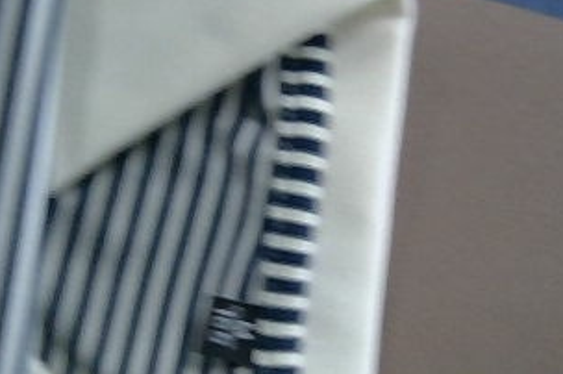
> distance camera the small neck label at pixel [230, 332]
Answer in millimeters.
196 mm
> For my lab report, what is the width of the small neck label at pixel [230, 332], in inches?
0.4 in
